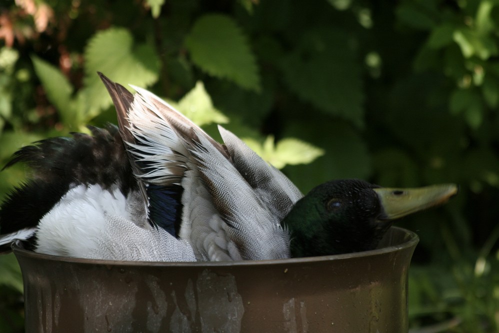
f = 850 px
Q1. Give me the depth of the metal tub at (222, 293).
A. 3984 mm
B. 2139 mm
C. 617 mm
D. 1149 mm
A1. C. 617 mm

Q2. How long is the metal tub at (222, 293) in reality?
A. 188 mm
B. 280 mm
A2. B. 280 mm

